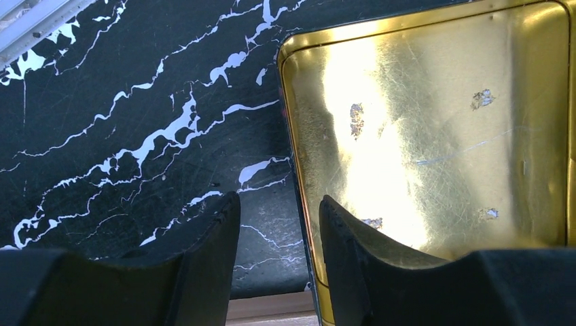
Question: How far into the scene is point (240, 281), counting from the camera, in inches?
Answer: 8.9 inches.

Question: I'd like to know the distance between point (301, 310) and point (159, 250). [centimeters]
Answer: 15.9 centimeters.

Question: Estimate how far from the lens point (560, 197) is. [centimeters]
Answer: 18.8 centimeters.

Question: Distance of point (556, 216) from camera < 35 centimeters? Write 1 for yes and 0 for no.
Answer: 1

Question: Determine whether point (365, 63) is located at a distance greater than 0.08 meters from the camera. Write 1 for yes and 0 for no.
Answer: 1

